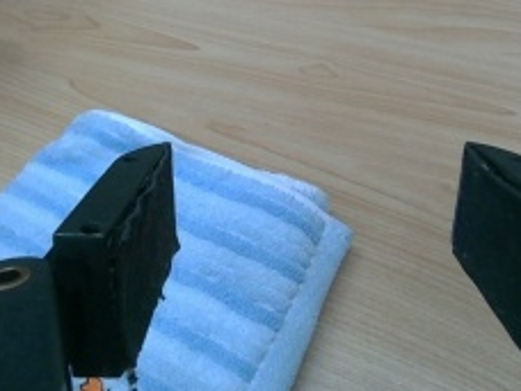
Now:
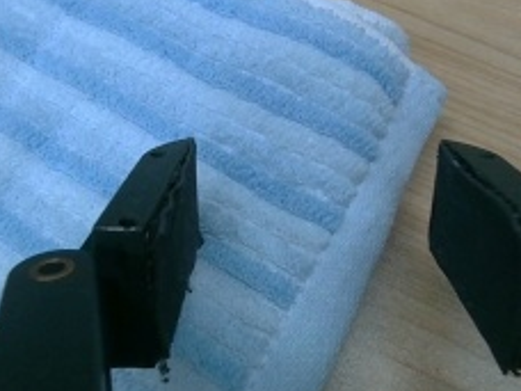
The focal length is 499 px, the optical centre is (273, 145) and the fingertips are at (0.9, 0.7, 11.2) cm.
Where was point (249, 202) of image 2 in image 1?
[225, 312]
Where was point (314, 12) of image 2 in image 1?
[262, 187]
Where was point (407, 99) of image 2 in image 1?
[324, 240]
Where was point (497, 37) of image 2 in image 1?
[390, 188]
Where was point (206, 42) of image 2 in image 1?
[195, 208]
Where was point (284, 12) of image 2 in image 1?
[244, 188]
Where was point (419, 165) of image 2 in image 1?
[335, 281]
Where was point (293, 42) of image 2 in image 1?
[249, 207]
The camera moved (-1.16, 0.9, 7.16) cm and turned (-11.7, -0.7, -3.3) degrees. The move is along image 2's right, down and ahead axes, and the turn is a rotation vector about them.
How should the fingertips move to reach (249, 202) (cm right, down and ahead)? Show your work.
Match in image 1: (225, 312)
Lens distortion: small, but the parallax is too slight for a reliable depth
Depth by eye: about 10.5 cm
Right of the camera = (x - centre x) * depth / focal length = (249 - 273) * 10.5 / 499 = -0.5 cm
Down from the camera = (y - centre y) * depth / focal length = (202 - 145) * 10.5 / 499 = 1.2 cm
From the fingertips = (right, down, depth) - fingertips = (-0.5, 1.2, 10.5) - (0.9, 0.7, 11.2) = (-1.4, 0.5, -0.7) cm
Between the fingers? yes
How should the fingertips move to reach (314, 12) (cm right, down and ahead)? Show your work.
Match in image 1: (262, 187)
Lens distortion: small
With the camera's turn undone = (262, 187) rotated by (11.7, 0.7, 3.3) degrees = (269, 84)
Parallax in y = 84 - 12 = 72 px
Pixels from centre = 84 - 145 = -61 px
Depth = (focal length * move down - pixels from centre * move ahead) / parallax = (499 * 0.9 - (-61) * 7.16) / 72 = (449.1 - (-436.76)) / 72 = 885.86 / 72 = 12.3 cm
Right of the camera = (x - centre x) * depth / focal length = (314 - 273) * 12.3 / 499 = 1.0 cm
Down from the camera = (y - centre y) * depth / focal length = (12 - 145) * 12.3 / 499 = -3.3 cm
From the fingertips = (right, down, depth) - fingertips = (1.0, -3.3, 12.3) - (0.9, 0.7, 11.2) = (0.1, -4.0, 1.1) cm
Between the fingers? no
